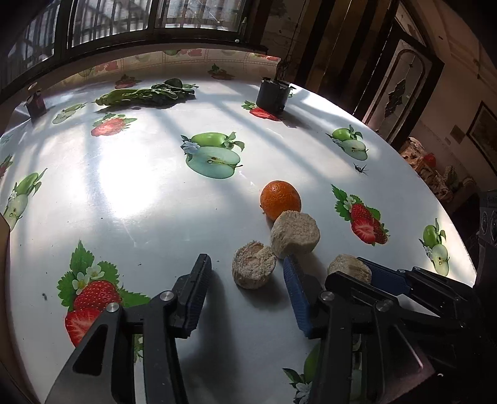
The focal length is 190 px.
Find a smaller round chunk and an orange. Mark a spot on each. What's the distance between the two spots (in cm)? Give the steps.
Smaller round chunk: pixel (253, 264), depth ≈ 11.2 cm
Orange: pixel (281, 200), depth ≈ 14.6 cm
Gap across the image ≈ 4.6 cm
Depth gap = 14.6 − 11.2 = 3.4 cm
Straight-line distance = √(gap across the image² + depth gap²) = √(4.6² + 3.4²) = 5.7 cm
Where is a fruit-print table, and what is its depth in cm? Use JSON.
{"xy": [139, 202], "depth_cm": 14.4}
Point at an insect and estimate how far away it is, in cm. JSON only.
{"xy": [360, 169], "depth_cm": 26.8}
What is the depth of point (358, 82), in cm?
106.6
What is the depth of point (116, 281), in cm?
10.0
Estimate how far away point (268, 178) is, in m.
0.20
